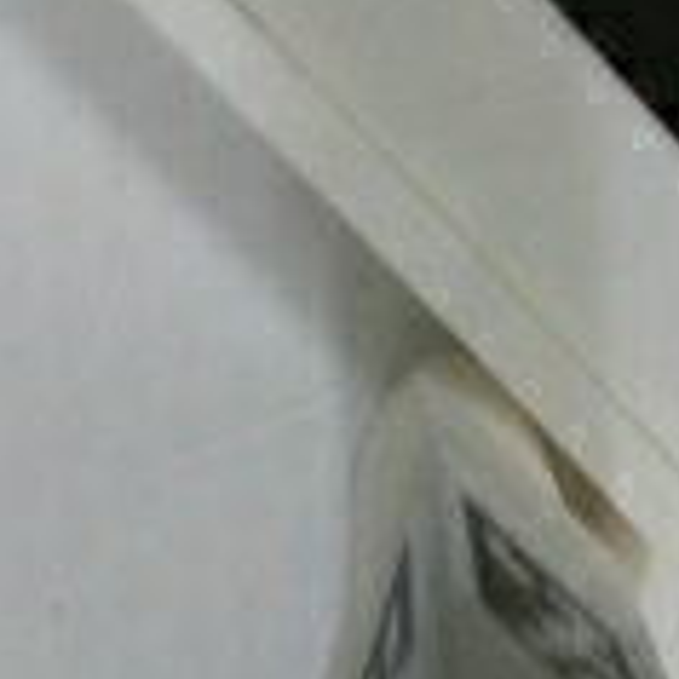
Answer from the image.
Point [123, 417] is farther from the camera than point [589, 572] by 4cm.
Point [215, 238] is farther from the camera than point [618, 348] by 3cm.
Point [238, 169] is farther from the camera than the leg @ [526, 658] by 7cm.
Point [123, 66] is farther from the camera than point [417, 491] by 4cm.
